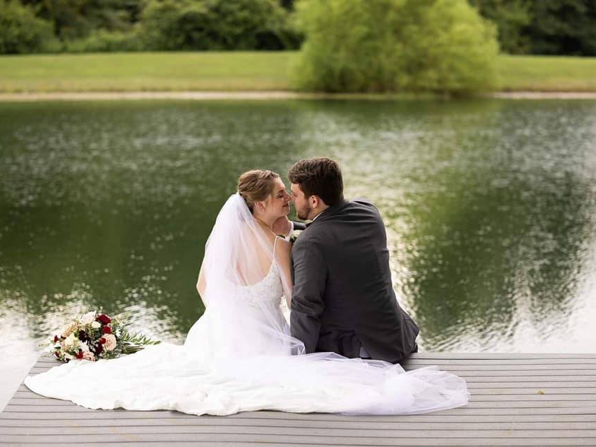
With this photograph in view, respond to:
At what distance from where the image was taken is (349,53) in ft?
113

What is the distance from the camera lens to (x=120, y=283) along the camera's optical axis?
9692 mm

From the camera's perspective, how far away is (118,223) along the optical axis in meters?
12.9

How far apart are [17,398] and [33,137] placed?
61.2ft

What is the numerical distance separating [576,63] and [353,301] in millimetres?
41913

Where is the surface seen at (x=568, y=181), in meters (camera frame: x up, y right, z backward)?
(0.89, 5.72, -16.48)

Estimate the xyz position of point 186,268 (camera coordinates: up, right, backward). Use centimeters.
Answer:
(-59, -146, -1027)

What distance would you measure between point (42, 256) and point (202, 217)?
9.88ft

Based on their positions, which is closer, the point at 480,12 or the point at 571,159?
the point at 571,159

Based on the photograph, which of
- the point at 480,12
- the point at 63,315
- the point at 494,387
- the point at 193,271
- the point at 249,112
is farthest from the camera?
the point at 480,12

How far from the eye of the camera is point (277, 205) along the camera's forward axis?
5.09 meters

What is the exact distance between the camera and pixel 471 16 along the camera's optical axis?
3563 centimetres

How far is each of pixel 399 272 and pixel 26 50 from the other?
3987 cm

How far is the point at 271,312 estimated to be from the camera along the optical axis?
198 inches

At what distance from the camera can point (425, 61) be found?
34.5 metres

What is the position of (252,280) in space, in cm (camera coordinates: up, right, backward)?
(-37, -29, -509)

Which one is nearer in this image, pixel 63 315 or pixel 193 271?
pixel 63 315

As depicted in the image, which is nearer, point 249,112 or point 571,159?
point 571,159

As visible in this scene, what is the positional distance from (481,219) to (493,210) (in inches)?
31.2

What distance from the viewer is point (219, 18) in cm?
4843

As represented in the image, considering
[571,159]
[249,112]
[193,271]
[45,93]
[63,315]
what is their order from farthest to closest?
1. [45,93]
2. [249,112]
3. [571,159]
4. [193,271]
5. [63,315]

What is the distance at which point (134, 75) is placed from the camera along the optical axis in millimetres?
37470

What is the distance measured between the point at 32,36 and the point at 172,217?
118 ft
